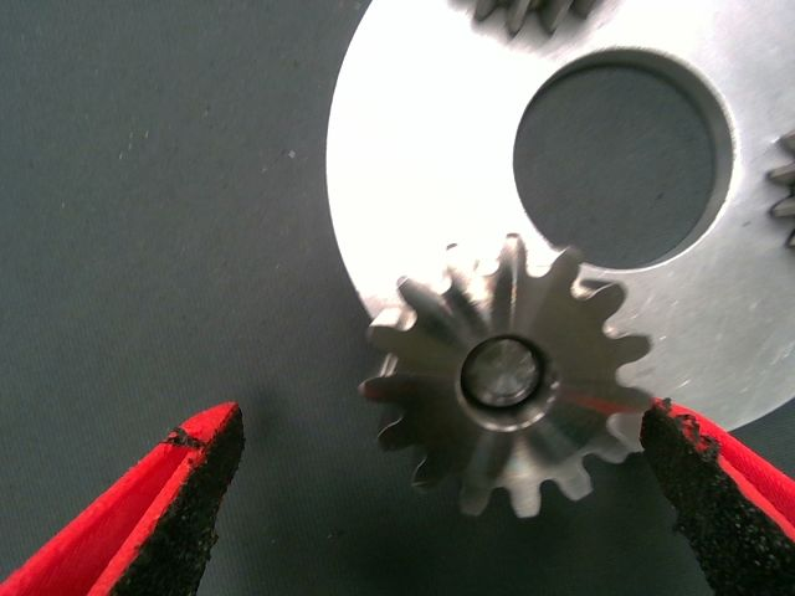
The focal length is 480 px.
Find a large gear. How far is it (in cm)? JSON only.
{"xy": [498, 378], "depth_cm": 8.7}
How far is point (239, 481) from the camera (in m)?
0.129
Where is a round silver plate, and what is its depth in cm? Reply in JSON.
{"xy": [437, 86], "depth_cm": 11.4}
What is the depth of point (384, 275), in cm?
11.8
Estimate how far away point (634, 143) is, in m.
0.119
